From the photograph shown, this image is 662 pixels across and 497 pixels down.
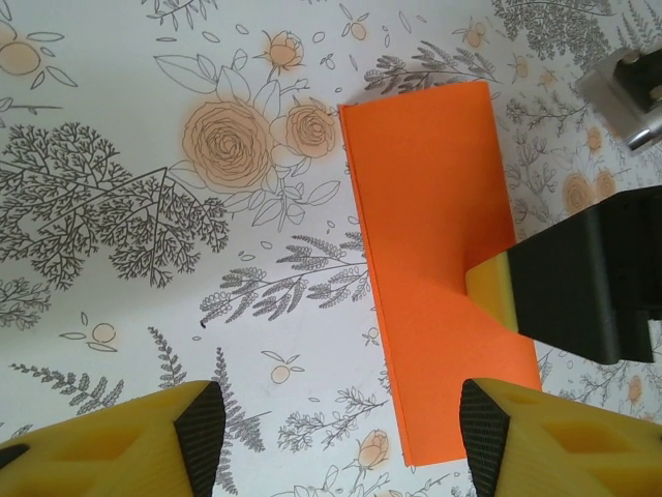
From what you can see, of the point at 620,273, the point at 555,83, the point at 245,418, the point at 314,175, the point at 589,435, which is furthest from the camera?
the point at 555,83

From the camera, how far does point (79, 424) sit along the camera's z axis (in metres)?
0.071

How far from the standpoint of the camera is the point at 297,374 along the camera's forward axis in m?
0.185

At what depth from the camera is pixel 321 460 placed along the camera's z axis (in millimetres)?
187

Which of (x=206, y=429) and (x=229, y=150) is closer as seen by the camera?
(x=206, y=429)

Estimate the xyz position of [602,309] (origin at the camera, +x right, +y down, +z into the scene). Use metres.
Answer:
(0.099, 0.022, 0.148)

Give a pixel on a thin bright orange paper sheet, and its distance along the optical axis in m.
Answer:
(434, 228), 0.208 m

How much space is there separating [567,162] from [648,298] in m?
0.183

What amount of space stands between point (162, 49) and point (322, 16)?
0.083 metres

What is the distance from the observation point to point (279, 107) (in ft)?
0.621

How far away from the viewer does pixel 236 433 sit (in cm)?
17.0

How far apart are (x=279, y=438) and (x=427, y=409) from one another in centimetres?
7.9

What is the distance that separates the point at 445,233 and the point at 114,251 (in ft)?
0.499

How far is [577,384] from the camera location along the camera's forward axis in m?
0.286

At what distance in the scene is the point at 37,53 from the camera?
145 mm

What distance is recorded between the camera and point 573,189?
11.76 inches

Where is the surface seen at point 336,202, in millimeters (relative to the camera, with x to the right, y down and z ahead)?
(1, -23, 200)

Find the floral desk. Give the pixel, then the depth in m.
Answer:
(124, 124), 0.157 m

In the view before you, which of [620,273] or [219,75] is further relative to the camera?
[219,75]
